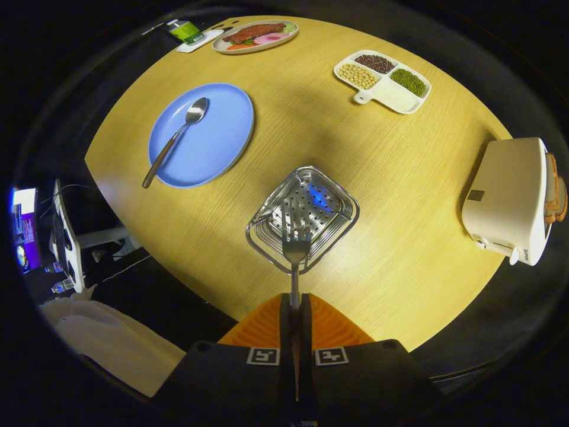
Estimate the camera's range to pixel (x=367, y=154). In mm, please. Approx. 251 mm.
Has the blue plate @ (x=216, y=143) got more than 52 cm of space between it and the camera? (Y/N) N.
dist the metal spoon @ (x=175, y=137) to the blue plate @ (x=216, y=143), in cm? Approx. 8.1 cm.
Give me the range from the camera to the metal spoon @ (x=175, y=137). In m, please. Approx. 0.266 m.
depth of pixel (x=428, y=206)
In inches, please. Approx. 9.6 in.
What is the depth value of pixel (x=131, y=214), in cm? Approx. 31.7 cm.
